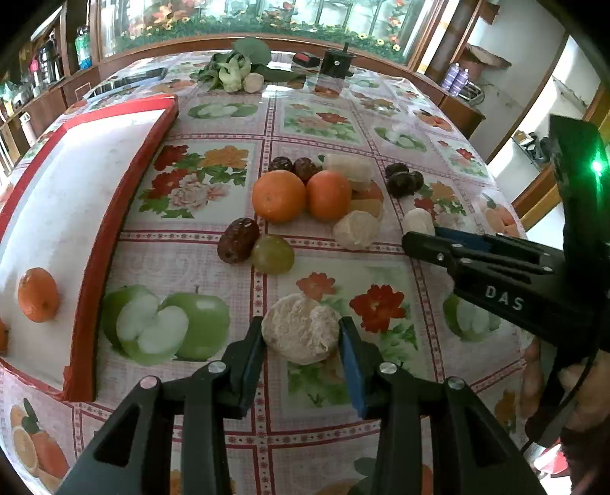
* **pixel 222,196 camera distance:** 16cm
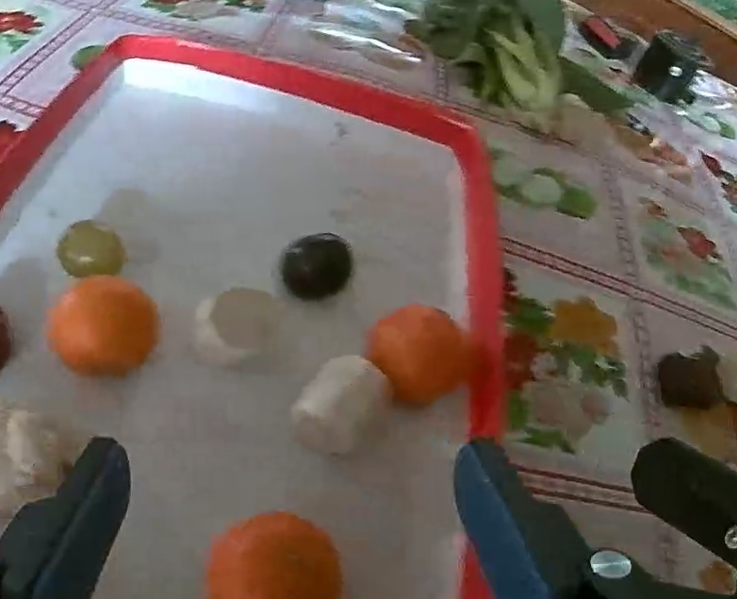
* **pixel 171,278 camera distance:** 21cm
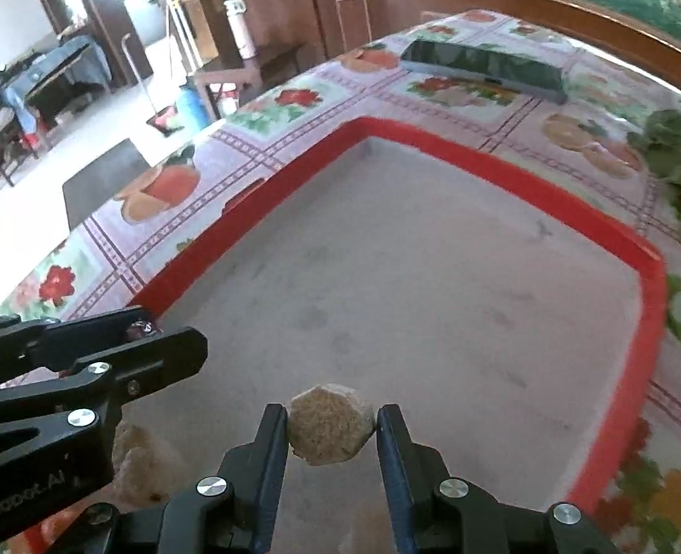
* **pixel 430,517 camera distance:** 7cm
